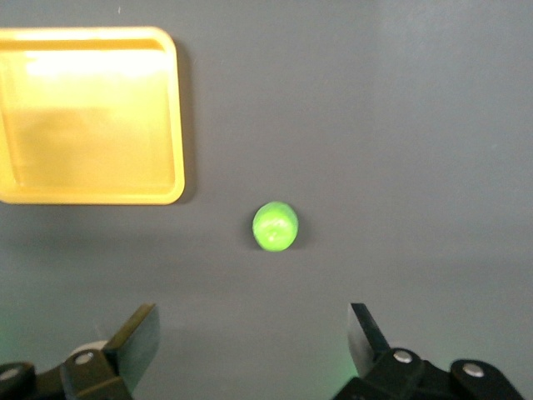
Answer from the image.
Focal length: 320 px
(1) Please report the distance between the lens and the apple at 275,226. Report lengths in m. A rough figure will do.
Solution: approx. 0.49 meters
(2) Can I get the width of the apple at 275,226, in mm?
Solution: approx. 74 millimeters
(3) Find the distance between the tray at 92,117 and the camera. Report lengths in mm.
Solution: approx. 527 millimeters
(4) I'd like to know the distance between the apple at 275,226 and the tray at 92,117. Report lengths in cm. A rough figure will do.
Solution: approx. 35 centimeters
